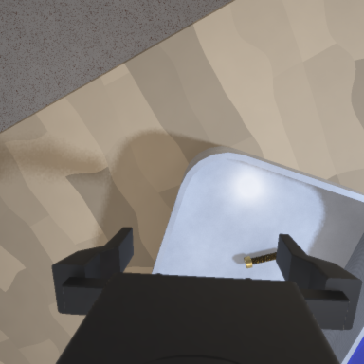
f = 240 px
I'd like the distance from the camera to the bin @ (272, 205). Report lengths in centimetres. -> About 24.2 centimetres
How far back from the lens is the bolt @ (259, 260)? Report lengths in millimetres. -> About 248 millimetres
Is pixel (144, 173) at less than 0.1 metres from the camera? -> No
